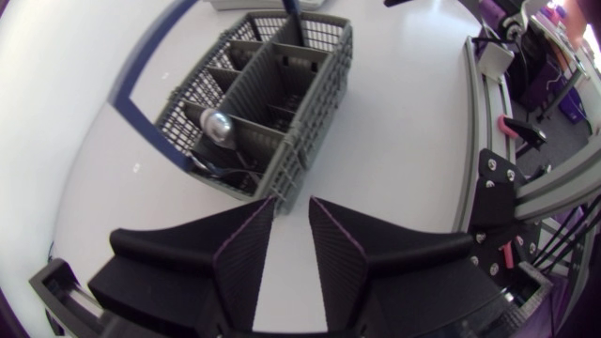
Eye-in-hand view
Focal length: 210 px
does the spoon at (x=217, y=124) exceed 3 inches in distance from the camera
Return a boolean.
True
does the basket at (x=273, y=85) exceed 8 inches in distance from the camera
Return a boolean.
True
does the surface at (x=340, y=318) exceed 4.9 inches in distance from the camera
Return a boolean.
False
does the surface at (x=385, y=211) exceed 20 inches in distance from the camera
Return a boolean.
False
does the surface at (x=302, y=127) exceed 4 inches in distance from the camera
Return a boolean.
True
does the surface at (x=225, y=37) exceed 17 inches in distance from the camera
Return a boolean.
False
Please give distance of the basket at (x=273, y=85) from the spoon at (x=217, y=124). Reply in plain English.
roughly 4.2 inches
